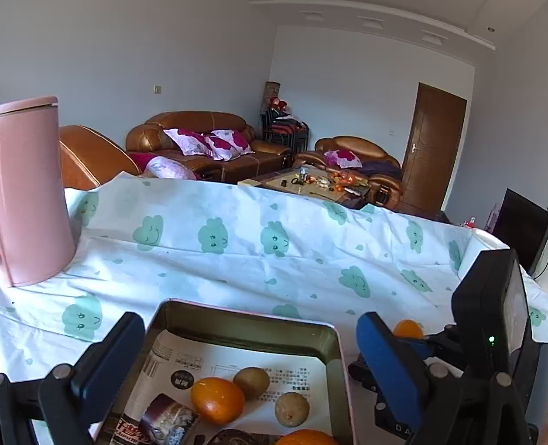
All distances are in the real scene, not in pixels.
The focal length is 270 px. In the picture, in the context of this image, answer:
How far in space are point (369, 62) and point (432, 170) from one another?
202.9cm

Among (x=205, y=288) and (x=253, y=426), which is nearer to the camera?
(x=253, y=426)

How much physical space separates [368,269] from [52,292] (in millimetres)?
424

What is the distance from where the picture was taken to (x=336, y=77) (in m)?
3.94

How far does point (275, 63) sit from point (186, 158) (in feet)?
10.80

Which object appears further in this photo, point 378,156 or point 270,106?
point 270,106

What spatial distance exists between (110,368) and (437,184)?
15.424 ft

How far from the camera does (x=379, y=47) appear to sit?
3499mm

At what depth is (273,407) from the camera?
170mm

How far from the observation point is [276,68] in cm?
428.5

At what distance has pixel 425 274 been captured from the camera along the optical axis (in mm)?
416

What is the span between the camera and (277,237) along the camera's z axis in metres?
0.40

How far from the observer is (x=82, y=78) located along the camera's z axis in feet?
5.29

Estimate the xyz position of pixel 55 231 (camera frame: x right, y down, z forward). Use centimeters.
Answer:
(-26.4, 0.6, 24.4)

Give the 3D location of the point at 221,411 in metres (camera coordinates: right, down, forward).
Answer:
(-0.031, 0.121, 0.138)

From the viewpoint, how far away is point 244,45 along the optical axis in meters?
3.45

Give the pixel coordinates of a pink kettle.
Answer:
(17, 195)

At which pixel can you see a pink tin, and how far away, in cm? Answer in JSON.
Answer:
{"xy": [338, 361], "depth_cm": 18.3}

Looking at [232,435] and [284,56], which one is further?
[284,56]
